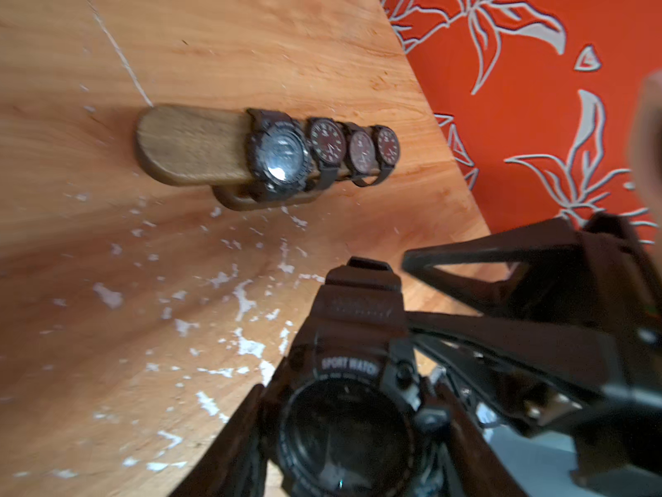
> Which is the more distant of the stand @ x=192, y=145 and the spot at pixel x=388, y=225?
The spot at pixel x=388, y=225
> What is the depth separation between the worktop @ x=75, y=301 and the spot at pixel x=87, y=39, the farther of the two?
5.2 cm
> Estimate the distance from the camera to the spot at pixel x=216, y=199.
27.7 cm
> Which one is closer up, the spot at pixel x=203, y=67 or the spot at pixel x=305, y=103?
The spot at pixel x=203, y=67
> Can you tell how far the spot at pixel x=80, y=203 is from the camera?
21.9 cm
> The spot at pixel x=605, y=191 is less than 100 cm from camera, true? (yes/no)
Yes
